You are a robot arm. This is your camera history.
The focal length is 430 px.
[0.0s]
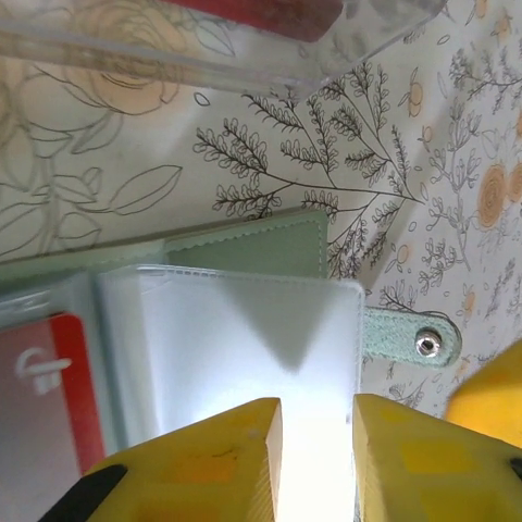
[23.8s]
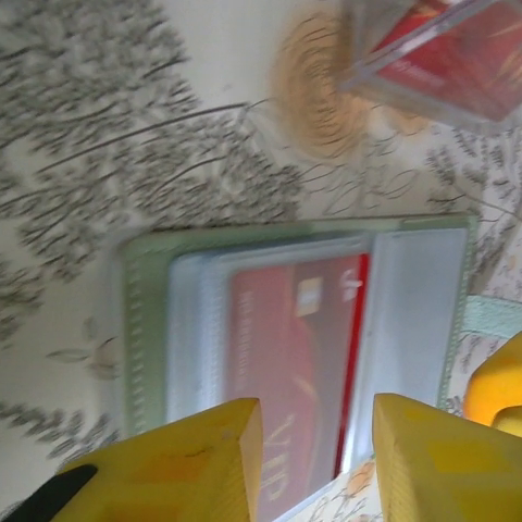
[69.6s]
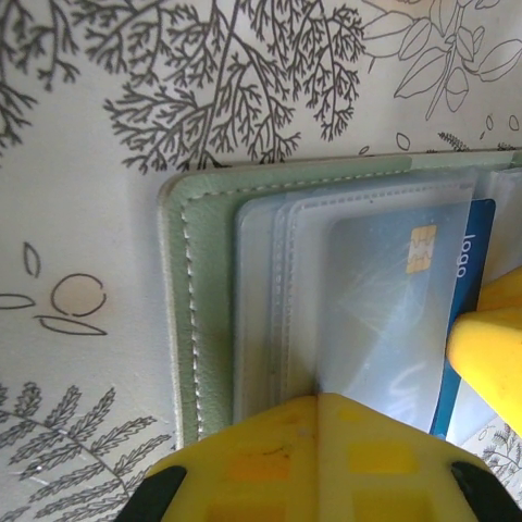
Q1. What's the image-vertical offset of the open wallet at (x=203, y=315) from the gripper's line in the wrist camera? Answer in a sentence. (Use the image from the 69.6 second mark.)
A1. For the arm to point straight at the open wallet at (x=203, y=315), its up/down shift in the gripper's own frame is 0.030 m up.

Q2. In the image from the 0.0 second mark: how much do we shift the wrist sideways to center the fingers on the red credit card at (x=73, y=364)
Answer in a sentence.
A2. The left/right gap between the gripper fingers and the red credit card at (x=73, y=364) measures 0.051 m to the left.

